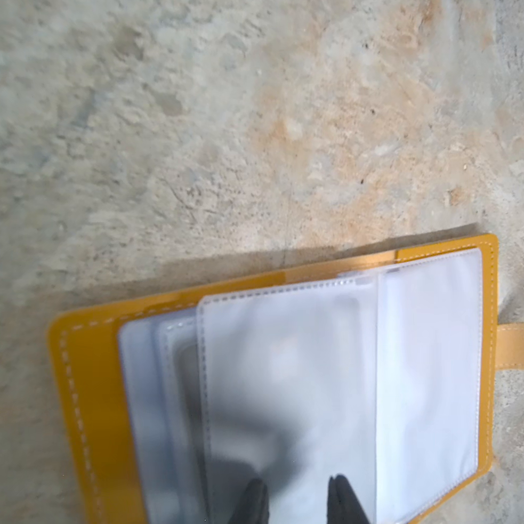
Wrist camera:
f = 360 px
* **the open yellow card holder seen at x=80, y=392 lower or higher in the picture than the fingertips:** Higher
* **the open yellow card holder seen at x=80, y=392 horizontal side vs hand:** Left
